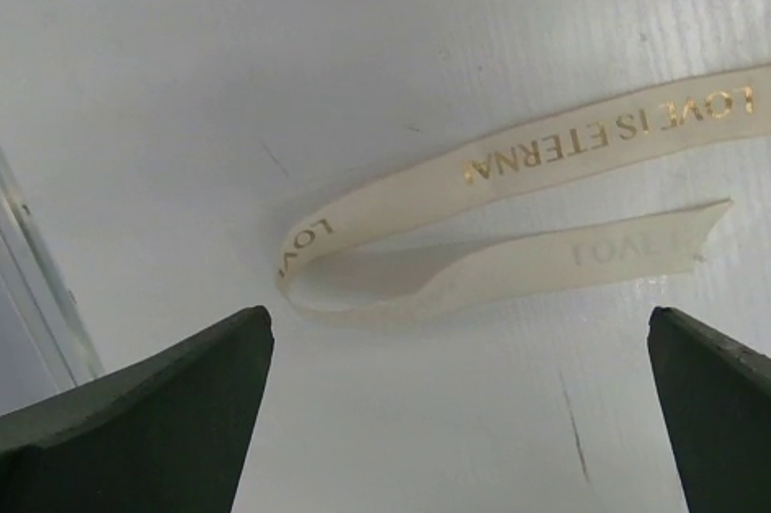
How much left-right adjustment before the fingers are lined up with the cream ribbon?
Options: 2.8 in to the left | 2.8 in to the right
2.8 in to the right
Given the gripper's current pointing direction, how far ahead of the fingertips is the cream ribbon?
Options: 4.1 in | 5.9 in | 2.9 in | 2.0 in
4.1 in
